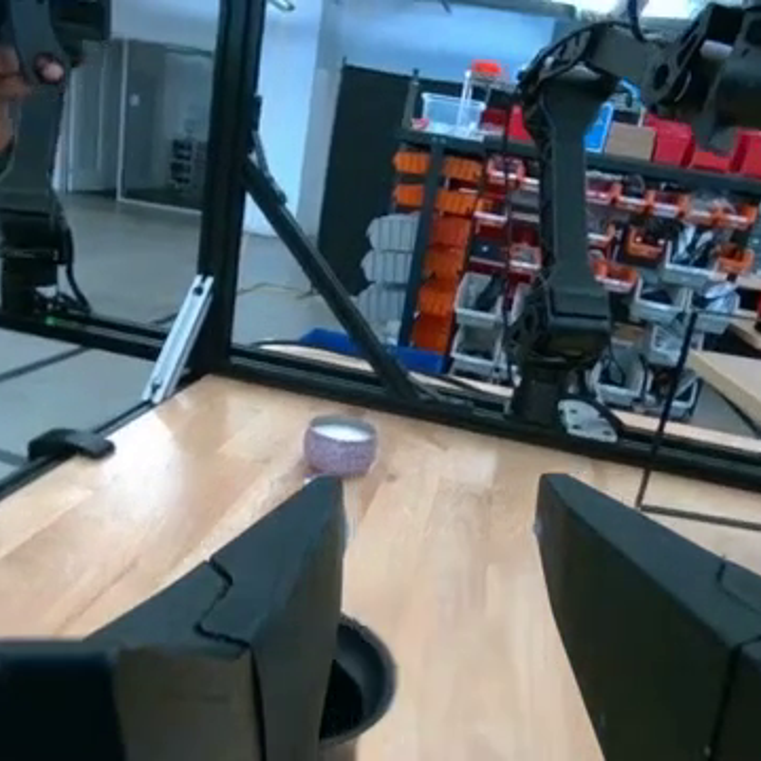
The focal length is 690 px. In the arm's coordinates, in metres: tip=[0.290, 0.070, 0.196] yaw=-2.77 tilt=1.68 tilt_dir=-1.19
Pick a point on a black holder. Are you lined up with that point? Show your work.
Black holder: at (354, 681)
Where the gripper would land, going straight down: (408, 672)
Error right in the picture ≈ -0.010 m
Error up in the picture ≈ 0.003 m
Picture right, in the arm's axes = (cos(yaw), sin(yaw)) = (cos(-2.77), sin(-2.77)) = (-0.932, -0.363)
Picture up, in the arm's axes = (-sin(yaw), cos(yaw)) = (0.363, -0.932)
Move = error right × picture right + error up × picture up = -0.010 × (-0.932, -0.363) + 0.003 × (0.363, -0.932) = (0.010, 0.001) m
Target = tip + move = (0.290, 0.070) + (0.010, 0.001) = (0.300, 0.071) m
Length of the move = √(0.010² + 0.001²) = 0.010 m
Lined up (within 0.02 m)? 0.010 < 0.02, so yes
